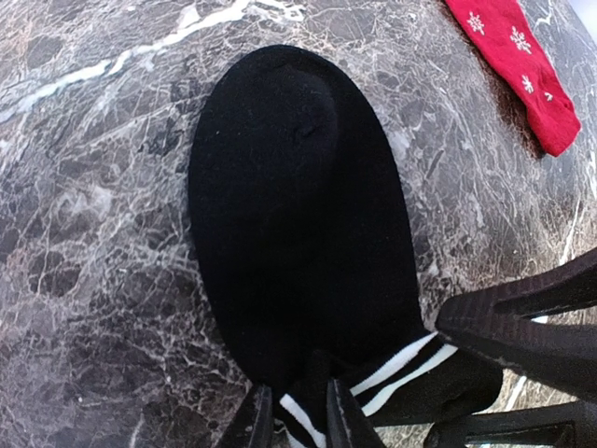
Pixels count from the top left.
Q1. How far away does the spot at [151, 336] sit from the point where this was shot?
A1. 0.089 m, roughly.

Q2. Estimate the camera's range to the spot at [443, 318].
A2. Somewhere near 0.077 m.

Q3. Distance of the spot at [423, 163] from camera < 0.2 m? Answer yes or no.
A3. yes

Q4. The spot at [157, 252] is how far from the camera?
A4. Maybe 0.092 m.

Q5. Camera-to-spot at [410, 59] range?
A5. 0.127 m or so.

